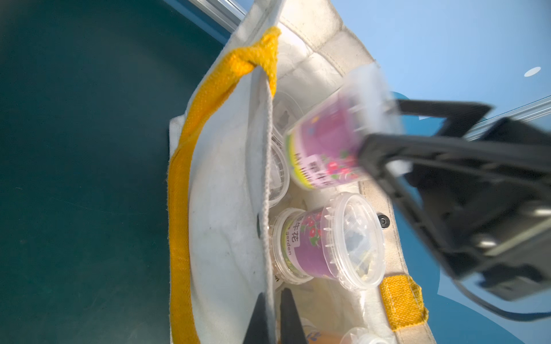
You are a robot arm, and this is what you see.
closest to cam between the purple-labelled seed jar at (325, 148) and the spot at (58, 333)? The purple-labelled seed jar at (325, 148)
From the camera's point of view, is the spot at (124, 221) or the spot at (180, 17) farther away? The spot at (180, 17)
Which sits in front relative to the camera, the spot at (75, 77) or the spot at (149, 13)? The spot at (75, 77)
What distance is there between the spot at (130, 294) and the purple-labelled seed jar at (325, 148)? 255 mm
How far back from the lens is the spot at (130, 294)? 216 mm
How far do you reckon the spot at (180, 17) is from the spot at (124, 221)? 329 mm
